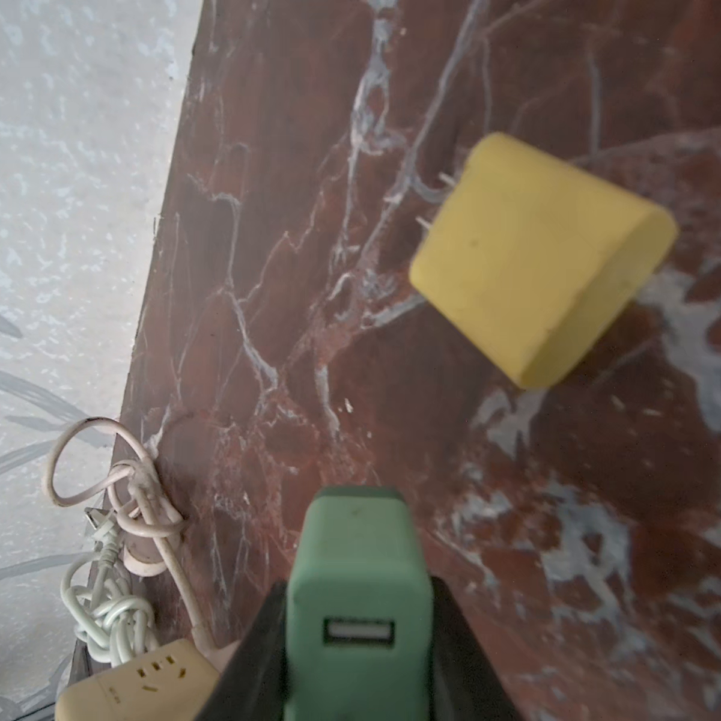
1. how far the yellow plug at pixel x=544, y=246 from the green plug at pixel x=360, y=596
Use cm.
7.3
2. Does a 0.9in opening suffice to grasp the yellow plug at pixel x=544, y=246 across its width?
No.
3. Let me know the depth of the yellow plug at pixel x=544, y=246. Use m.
0.085
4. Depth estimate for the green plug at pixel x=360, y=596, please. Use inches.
2.7
